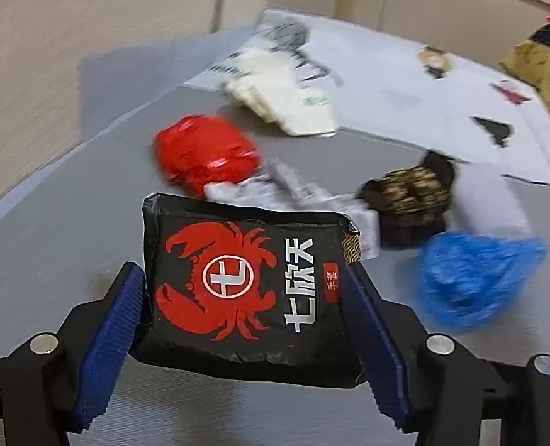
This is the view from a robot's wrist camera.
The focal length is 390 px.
Query: what's the gap in depth from the spot at (238,362) to the spot at (11,165)
No need to be exact. Use a full sentence.
Result: The depth gap between the spot at (238,362) and the farther spot at (11,165) is 9cm.
Query: State how much farther from the camera the spot at (508,26) is than the spot at (185,301). No need to be exact. Use a full sentence.
Result: The front-to-back separation from the spot at (185,301) back to the spot at (508,26) is 114cm.
Query: Between the spot at (185,301) and the spot at (63,335), how far is it? No need to be exact. Use a full sentence.
Result: A string stretched from the spot at (63,335) to the spot at (185,301) would measure 4cm.
Query: At what distance from the camera does the spot at (18,64) appear? No need to be exact. Use a full sentence.
Result: In this image, the depth of the spot at (18,64) is roughly 18cm.
Query: Figure out whether the spot at (63,335) or the spot at (61,33) is nearer the camera. Use a full sentence.
Result: When the spot at (61,33) and the spot at (63,335) are compared by distance to the camera, the closer is the spot at (63,335).
